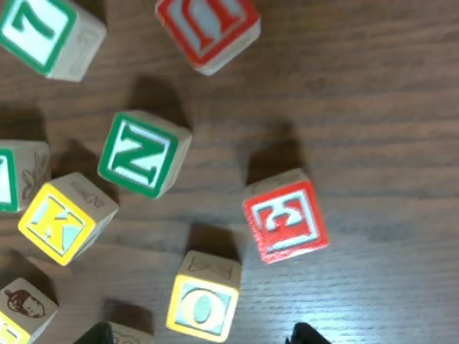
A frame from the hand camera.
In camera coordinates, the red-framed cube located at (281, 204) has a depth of 15.6cm.
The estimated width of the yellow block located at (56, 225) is 3.0cm.
